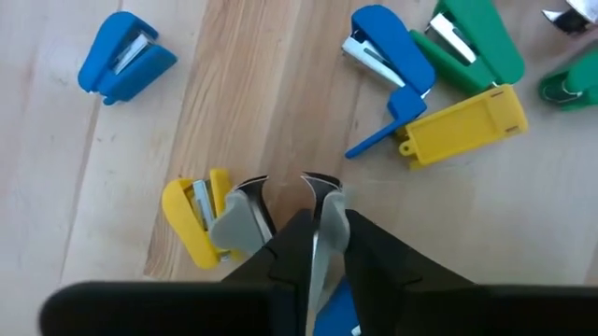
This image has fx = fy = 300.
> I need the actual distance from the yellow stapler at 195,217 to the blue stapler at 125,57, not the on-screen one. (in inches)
3.0in
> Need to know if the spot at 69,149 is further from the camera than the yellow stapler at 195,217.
yes
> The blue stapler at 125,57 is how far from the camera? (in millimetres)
131mm
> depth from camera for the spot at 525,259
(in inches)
4.5in
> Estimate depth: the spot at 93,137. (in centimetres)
14.9cm
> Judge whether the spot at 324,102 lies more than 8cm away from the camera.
yes
